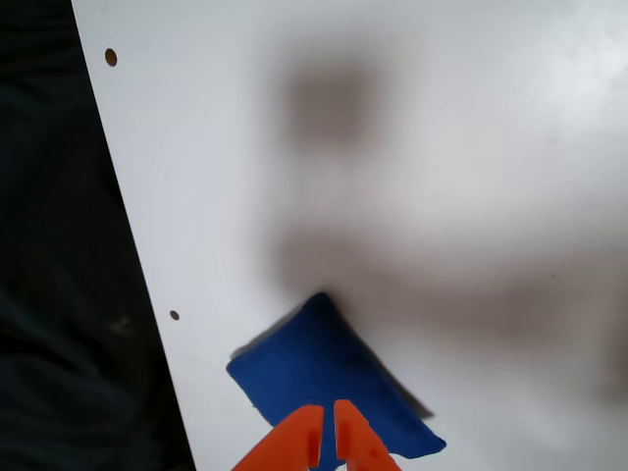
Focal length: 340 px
(1) Along the viewing direction, how far away is the blue bag near (324, 378)?
Solution: ~196 mm
(2) What's the distance from my viewpoint to the white table near (442, 147)?
Solution: ~138 mm
(3) Is it pixel (17, 246) or pixel (455, 189) that's closer to the camera?
Solution: pixel (455, 189)
(4) Please tell me the depth of pixel (289, 298) as seen from the camera.
Solution: ~197 mm
